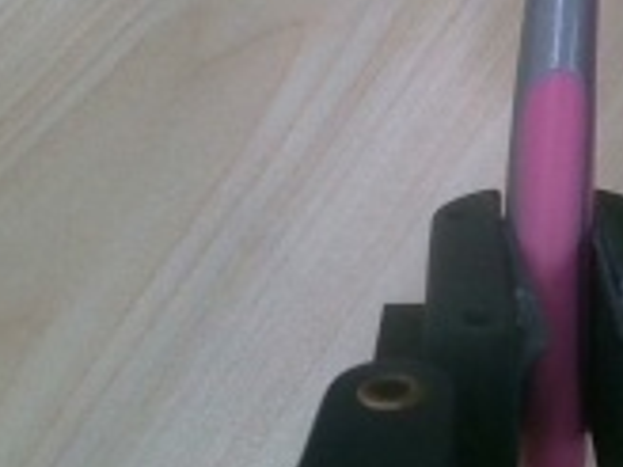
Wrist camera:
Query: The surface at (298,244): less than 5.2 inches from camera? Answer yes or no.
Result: No
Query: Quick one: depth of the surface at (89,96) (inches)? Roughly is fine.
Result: The camera is separated from the surface at (89,96) by 7 inches.
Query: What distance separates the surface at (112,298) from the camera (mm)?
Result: Looking through the camera, the surface at (112,298) is about 173 millimetres away.
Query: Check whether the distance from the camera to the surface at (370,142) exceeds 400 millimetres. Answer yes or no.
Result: No
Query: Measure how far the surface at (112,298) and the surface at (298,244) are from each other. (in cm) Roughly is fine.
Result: The estimated distance from the surface at (298,244) to the surface at (112,298) is 4 centimetres.
